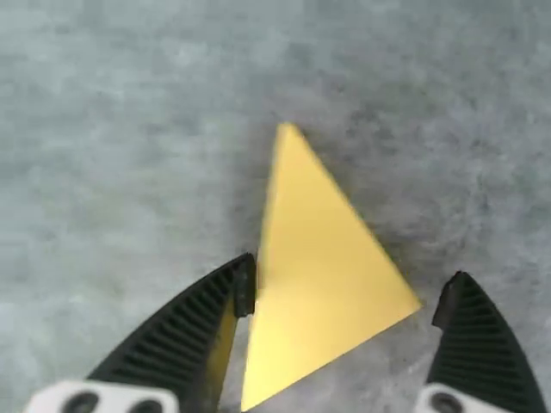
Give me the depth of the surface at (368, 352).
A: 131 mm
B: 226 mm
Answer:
A: 131 mm
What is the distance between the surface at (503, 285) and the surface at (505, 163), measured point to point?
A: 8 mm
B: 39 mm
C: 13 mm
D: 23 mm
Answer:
B: 39 mm
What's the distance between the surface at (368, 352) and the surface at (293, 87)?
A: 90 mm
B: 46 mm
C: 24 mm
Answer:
A: 90 mm
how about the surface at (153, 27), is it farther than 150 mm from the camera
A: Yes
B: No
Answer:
B: No
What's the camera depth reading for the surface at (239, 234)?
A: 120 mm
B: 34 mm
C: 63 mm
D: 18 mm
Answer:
A: 120 mm
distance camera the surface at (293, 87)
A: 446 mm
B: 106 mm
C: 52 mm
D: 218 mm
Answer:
B: 106 mm
